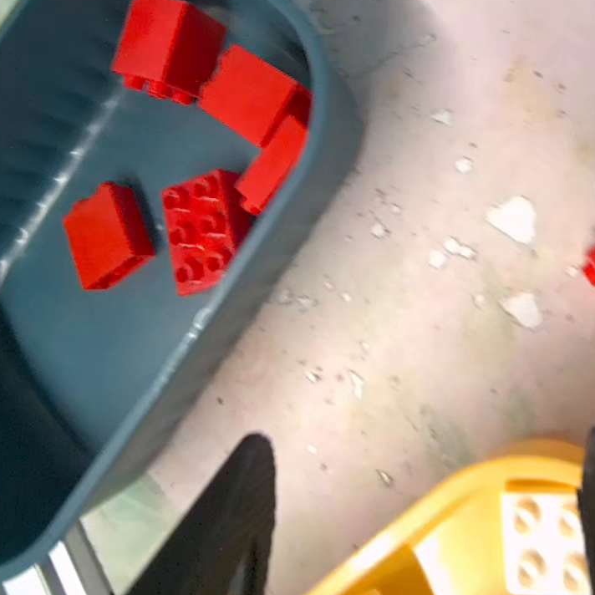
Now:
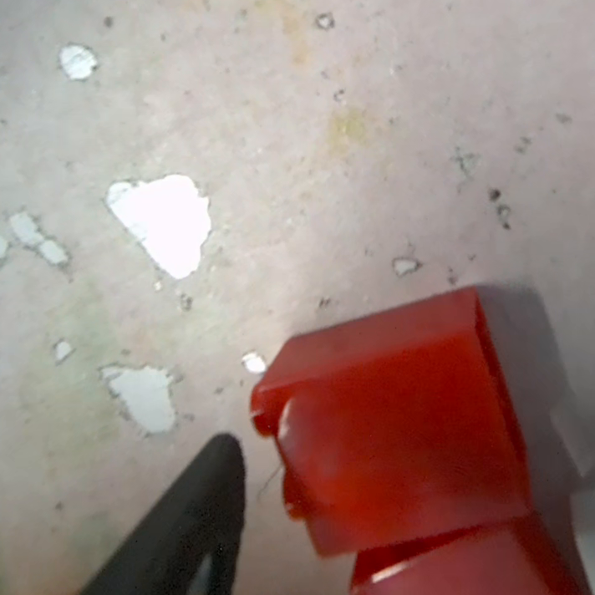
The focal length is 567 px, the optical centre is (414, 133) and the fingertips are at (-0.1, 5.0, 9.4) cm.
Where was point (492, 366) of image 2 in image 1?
out of view
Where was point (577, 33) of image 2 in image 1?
out of view
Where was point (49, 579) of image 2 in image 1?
[495, 440]
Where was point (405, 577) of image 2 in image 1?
out of view
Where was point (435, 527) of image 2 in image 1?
out of view
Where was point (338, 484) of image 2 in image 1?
out of view
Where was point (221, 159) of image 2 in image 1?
[534, 182]
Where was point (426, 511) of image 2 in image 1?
out of view
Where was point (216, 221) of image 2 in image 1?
[537, 211]
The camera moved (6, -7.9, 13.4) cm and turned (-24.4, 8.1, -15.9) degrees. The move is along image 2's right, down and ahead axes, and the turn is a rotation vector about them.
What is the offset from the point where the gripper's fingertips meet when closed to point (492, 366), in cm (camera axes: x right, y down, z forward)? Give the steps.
Same point in image 1: out of view, so can't triangulate
Estimated depth ≈ 9.2 cm
Right of the camera ≈ 1.2 cm
Down from the camera ≈ 3.5 cm
Offset = (right, down, depth) − fingertips = (1.2, 3.5, 9.2) − (-0.1, 5.0, 9.4) = (1.3, -1.5, -0.2) cm
Would closing now pinch that exact spot? maybe
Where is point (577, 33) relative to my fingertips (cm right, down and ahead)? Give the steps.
Same point in image 1: out of view, so can't triangulate
Estimated depth ≈ 9.3 cm
Right of the camera = (x − centre x) × depth / focal length = (577 − 414) × 9.3 / 567 = 2.7 cm
Down from the camera = (y − centre y) × depth / focal length = (33 − 133) × 9.3 / 567 = -1.6 cm
Offset = (right, down, depth) − fingertips = (2.7, -1.6, 9.3) − (-0.1, 5.0, 9.4) = (2.8, -6.6, -0.1) cm
Would closing now pinch that exact spot? no
